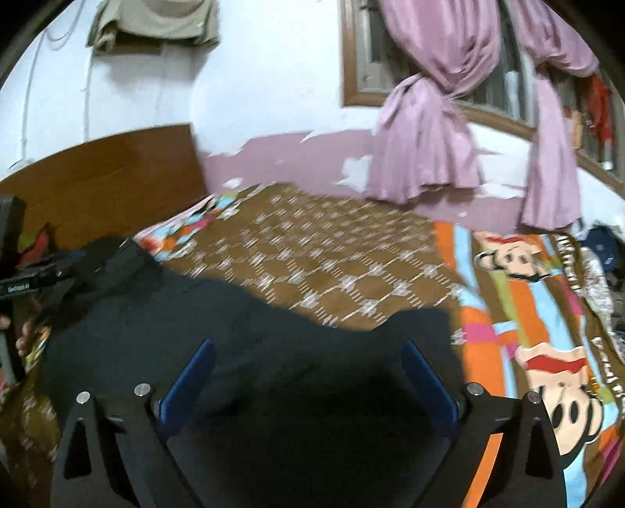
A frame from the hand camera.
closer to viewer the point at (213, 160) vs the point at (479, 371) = the point at (479, 371)
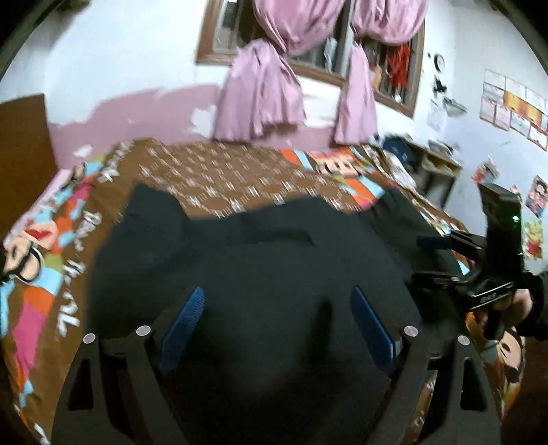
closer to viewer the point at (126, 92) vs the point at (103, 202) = the point at (103, 202)
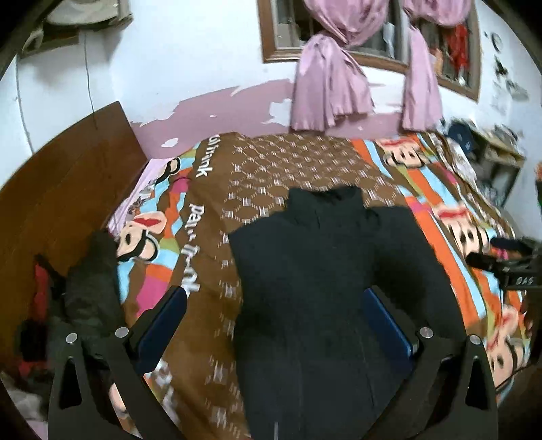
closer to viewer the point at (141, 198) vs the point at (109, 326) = the point at (109, 326)
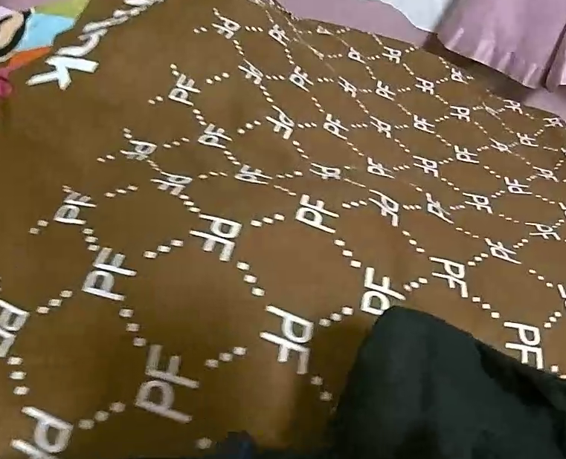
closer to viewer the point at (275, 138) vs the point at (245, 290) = the point at (245, 290)
